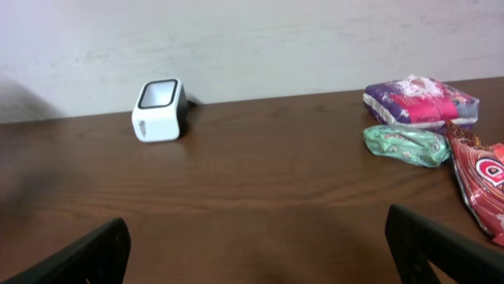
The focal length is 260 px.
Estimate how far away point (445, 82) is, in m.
0.571
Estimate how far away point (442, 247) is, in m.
0.068
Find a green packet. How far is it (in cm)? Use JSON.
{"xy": [417, 146], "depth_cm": 34.6}
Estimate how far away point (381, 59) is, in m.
0.556
